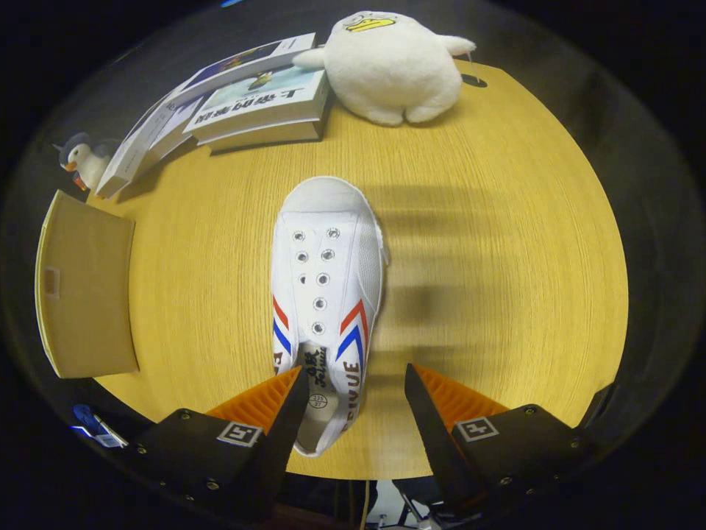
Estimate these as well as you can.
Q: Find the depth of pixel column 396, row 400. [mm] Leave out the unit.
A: 186
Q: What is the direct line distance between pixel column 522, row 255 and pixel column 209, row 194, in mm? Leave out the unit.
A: 359
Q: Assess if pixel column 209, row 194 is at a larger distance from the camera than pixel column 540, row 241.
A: Yes
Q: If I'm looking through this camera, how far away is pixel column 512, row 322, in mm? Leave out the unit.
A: 184
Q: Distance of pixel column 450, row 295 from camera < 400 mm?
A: Yes
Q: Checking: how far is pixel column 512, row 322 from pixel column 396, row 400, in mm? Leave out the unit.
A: 137
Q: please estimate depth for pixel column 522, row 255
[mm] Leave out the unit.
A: 193
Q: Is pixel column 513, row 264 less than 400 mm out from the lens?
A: Yes
